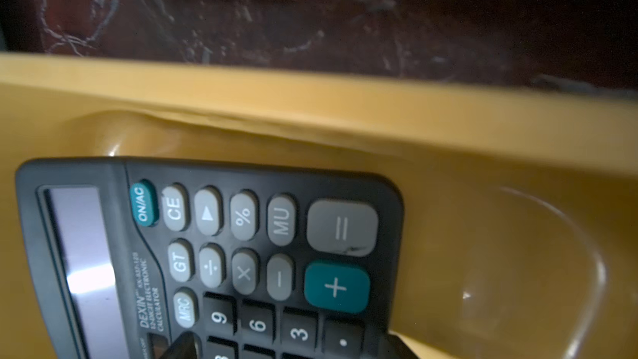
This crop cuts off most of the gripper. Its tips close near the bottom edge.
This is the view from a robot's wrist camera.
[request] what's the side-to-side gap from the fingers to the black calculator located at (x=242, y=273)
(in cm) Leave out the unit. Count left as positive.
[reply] +1.7
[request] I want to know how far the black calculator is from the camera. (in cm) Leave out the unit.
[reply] 9.8
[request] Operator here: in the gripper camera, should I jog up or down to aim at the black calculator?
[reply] up
